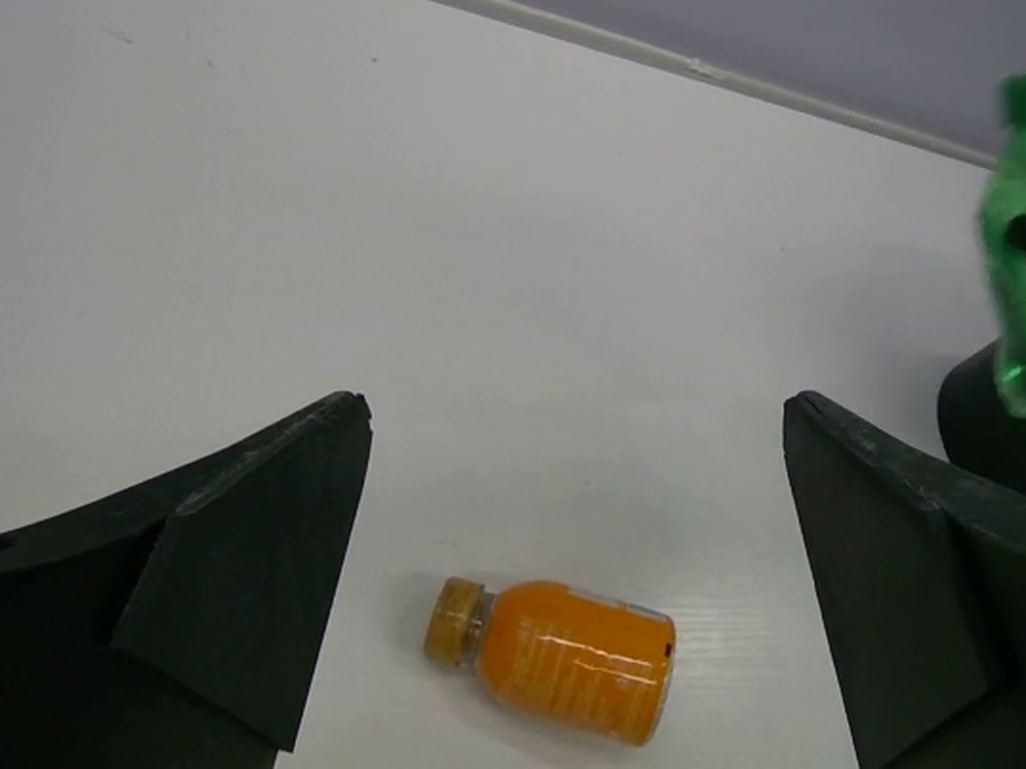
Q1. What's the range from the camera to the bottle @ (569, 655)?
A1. 0.343 m

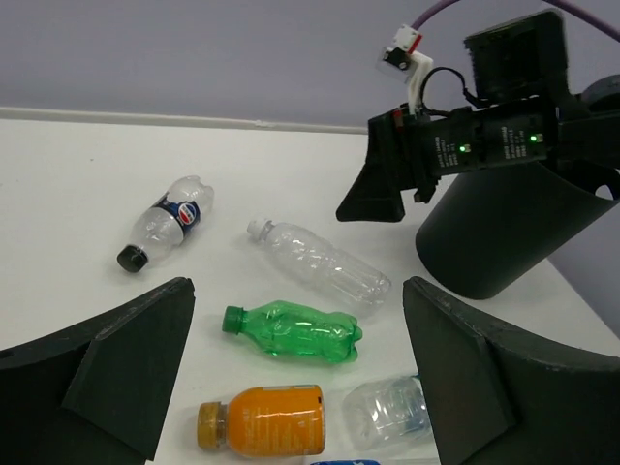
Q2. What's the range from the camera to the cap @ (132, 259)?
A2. 0.429 m

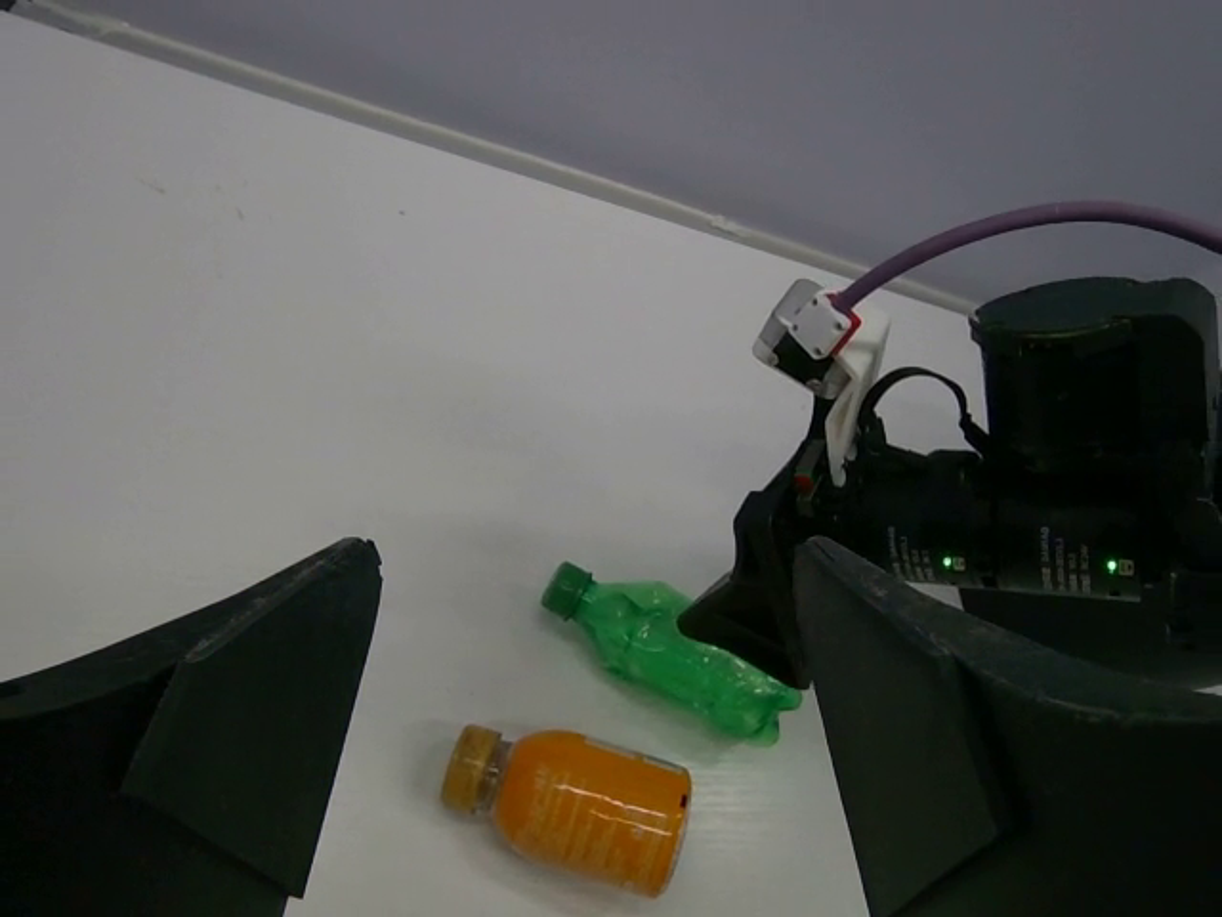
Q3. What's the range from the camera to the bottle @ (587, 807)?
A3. 0.345 m

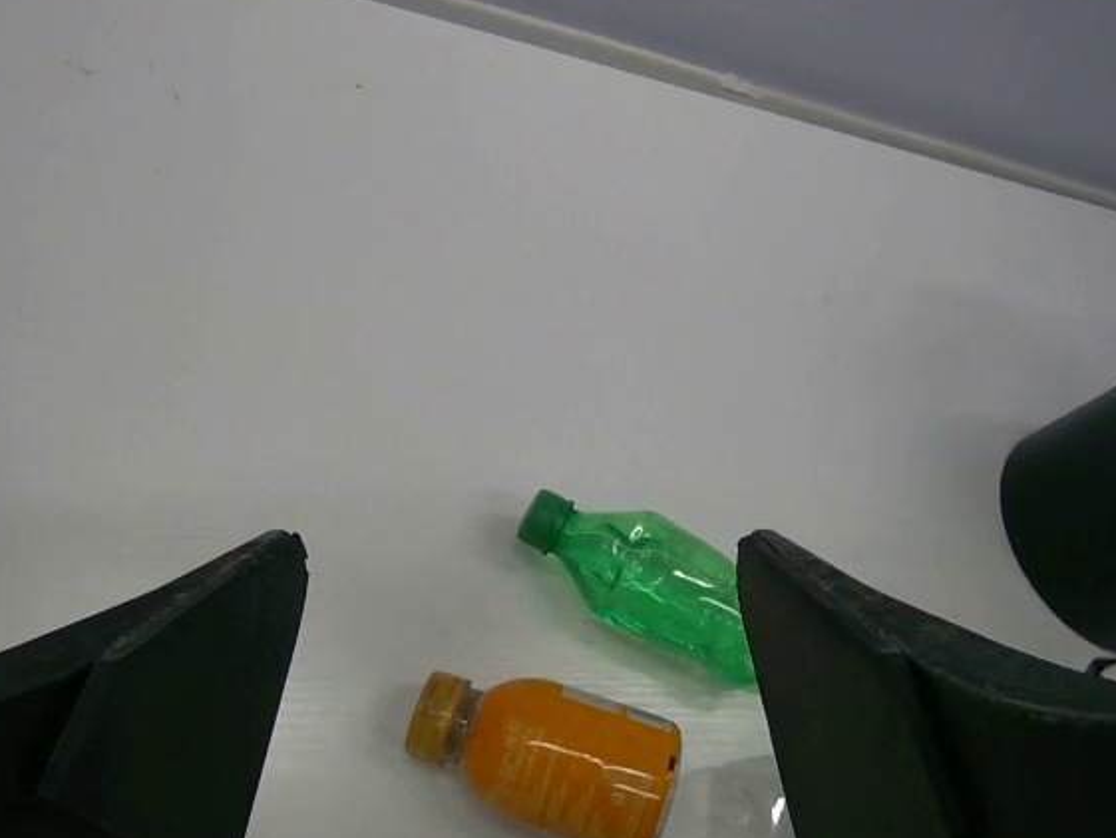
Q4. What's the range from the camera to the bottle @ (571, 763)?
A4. 0.324 m

